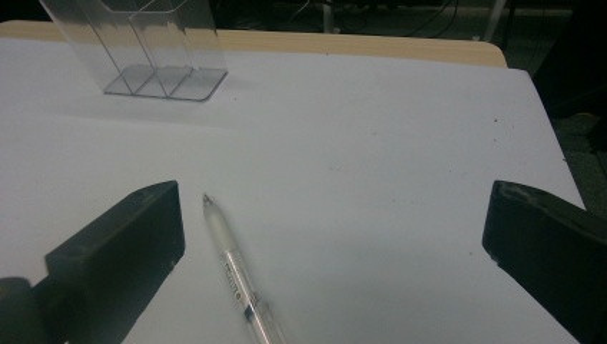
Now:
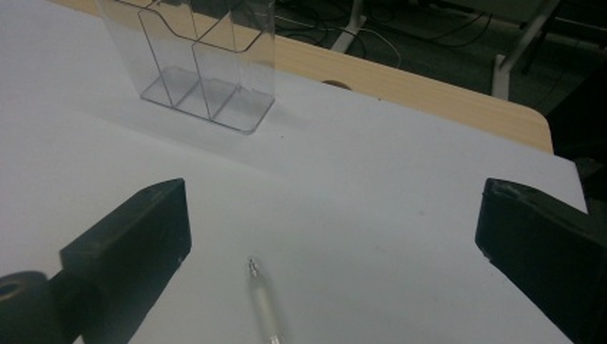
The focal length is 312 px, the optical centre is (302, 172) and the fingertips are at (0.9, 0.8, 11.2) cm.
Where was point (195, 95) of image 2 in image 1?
[152, 82]
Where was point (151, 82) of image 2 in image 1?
[112, 80]
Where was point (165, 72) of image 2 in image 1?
[124, 72]
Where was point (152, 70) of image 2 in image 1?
[112, 72]
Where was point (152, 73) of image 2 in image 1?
[113, 74]
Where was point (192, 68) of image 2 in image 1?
[146, 61]
